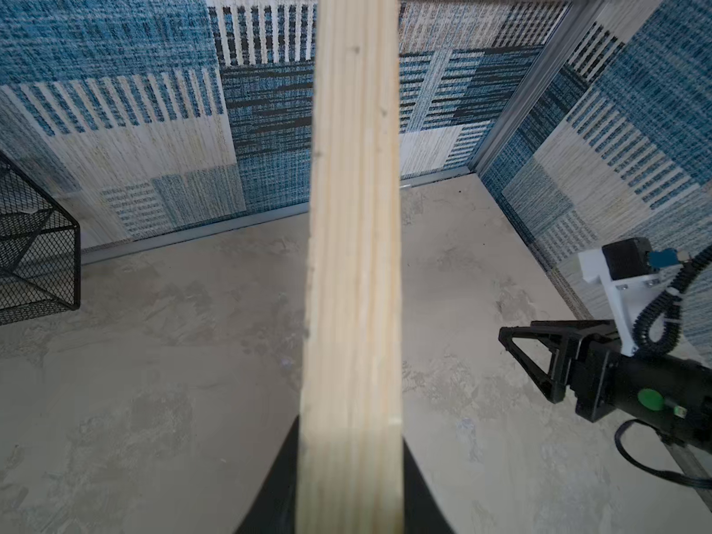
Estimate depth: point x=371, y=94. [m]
About 0.077 m

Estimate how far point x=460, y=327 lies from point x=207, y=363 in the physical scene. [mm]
About 418 mm

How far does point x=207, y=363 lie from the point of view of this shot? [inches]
About 17.1 in

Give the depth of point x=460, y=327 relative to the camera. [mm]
About 541 mm

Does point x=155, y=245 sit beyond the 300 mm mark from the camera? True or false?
True

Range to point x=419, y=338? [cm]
About 51.7 cm

